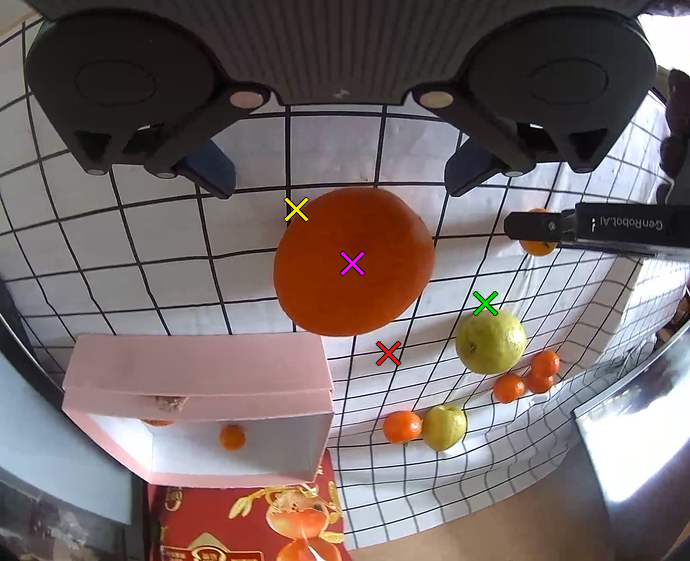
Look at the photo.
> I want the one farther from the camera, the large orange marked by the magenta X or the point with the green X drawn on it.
point with the green X drawn on it
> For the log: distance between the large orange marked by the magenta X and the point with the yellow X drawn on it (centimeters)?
5.9
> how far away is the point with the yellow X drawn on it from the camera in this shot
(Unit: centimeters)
17.3
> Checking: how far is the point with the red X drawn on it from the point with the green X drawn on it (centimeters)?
10.0
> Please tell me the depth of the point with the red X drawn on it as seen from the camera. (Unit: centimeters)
28.3
